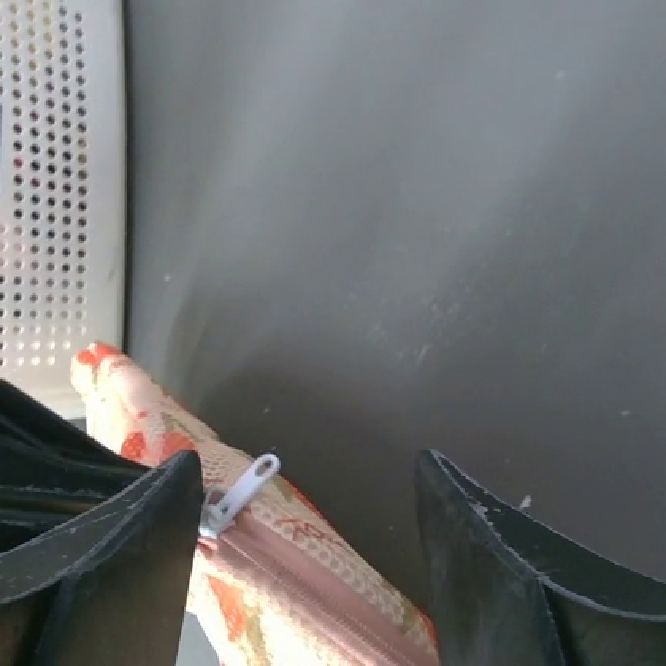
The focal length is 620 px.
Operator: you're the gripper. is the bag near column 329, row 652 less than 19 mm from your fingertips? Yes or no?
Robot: No.
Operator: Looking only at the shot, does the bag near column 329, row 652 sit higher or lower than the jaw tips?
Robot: Lower.
